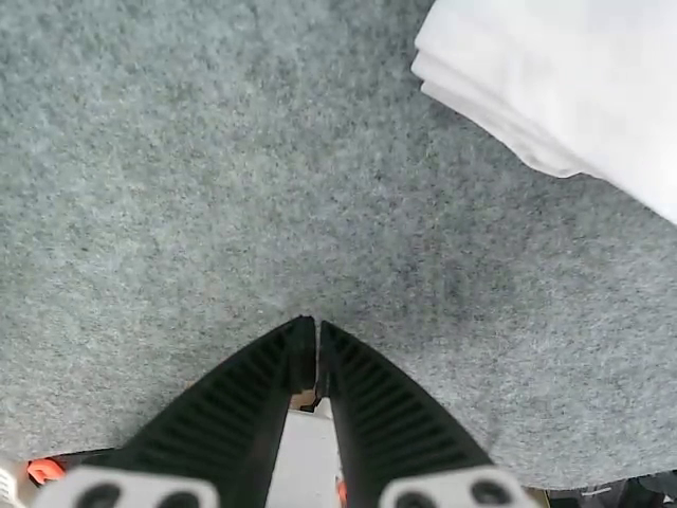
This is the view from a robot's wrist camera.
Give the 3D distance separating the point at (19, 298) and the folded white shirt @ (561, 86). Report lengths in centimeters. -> 24.4 centimeters
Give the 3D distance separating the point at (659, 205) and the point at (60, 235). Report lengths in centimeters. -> 22.8 centimeters
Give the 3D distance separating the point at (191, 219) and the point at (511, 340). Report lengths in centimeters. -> 15.2 centimeters
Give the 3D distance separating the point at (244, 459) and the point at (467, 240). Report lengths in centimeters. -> 13.3 centimeters
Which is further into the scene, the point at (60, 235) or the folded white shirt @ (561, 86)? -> the point at (60, 235)
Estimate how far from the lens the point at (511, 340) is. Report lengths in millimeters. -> 221 millimeters
